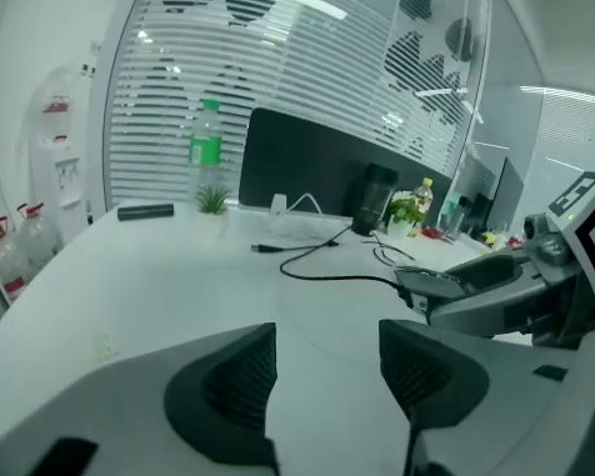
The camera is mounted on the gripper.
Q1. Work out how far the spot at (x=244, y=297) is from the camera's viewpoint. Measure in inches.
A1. 8.8 in.

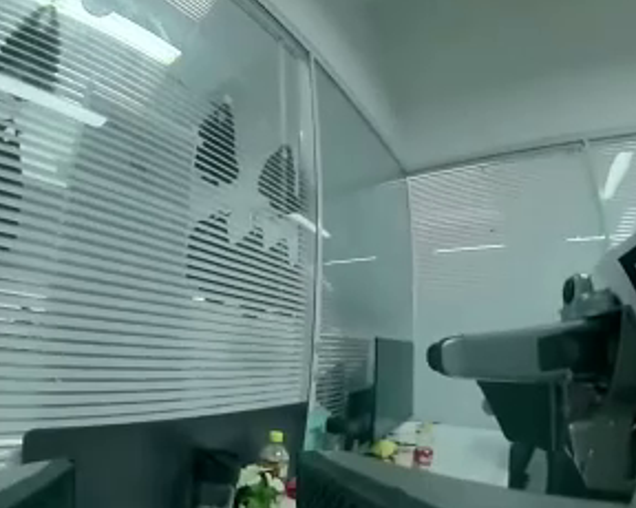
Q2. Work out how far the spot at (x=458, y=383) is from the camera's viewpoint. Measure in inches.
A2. 79.3 in.

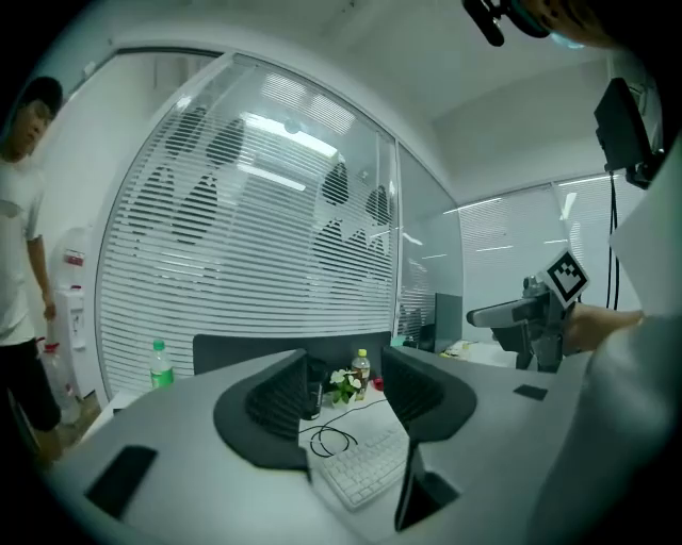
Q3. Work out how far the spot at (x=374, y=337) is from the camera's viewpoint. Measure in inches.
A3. 26.9 in.

